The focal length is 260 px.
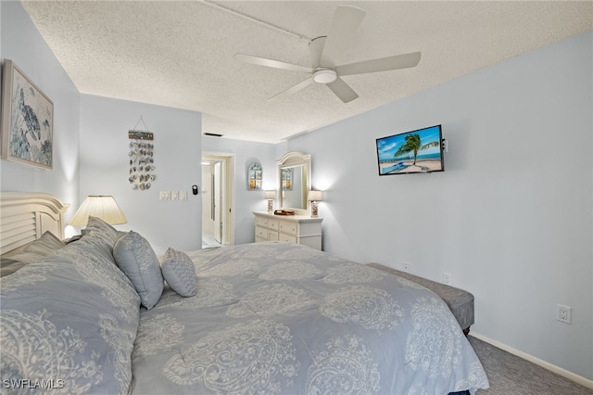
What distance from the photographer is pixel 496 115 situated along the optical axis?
2320 mm

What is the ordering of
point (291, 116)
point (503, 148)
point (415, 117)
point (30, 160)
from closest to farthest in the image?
point (30, 160), point (503, 148), point (415, 117), point (291, 116)

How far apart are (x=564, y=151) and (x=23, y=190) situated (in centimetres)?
369

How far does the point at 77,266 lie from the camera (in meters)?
0.99

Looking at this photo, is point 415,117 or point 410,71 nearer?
point 410,71

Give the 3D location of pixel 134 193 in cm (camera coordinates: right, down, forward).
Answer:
(-204, -5, 329)

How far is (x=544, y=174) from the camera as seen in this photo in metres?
2.04

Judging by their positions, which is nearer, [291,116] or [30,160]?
[30,160]

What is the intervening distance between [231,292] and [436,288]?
2.06m

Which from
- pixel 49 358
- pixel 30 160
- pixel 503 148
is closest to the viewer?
pixel 49 358

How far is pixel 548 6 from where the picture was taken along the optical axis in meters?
1.62

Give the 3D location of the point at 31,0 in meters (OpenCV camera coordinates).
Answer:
(-1.60, -1.19, 1.57)

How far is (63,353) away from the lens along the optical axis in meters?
0.65

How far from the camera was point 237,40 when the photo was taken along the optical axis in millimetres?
1966

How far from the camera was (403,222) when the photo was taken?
3.16 meters

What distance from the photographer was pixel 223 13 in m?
1.68

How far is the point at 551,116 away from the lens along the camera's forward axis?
2008 millimetres

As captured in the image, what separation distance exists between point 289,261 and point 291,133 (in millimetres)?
3339

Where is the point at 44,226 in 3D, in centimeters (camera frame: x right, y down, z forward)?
(-168, 19, 173)

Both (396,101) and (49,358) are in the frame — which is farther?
(396,101)

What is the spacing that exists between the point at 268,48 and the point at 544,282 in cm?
285

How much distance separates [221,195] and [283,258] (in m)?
4.28

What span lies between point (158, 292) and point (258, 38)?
6.02ft
